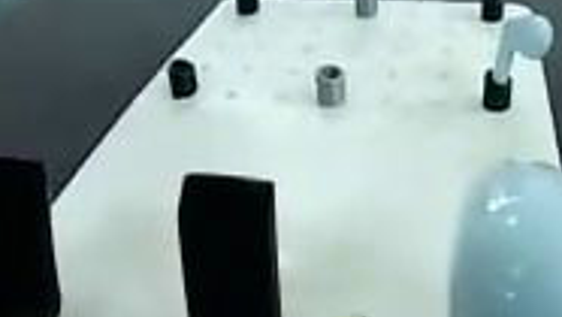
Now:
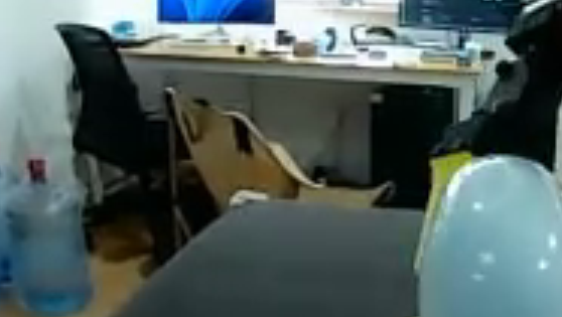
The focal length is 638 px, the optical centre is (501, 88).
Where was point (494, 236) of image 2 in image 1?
moved
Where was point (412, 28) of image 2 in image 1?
out of view
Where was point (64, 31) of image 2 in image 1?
out of view
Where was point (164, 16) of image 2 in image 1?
out of view
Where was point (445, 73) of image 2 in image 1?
out of view
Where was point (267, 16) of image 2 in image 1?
out of view
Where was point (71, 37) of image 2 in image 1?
out of view
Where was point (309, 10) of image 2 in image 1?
out of view
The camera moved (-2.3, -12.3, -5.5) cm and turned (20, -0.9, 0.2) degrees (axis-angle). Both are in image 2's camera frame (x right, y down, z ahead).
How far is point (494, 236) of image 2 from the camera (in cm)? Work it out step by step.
Same point in image 1: it moved, so can't triangulate
Depth by eye ≈ 9.6 cm
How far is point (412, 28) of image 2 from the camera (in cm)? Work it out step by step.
Same point in image 1: out of view, so can't triangulate
Depth by eye ≈ 250.1 cm
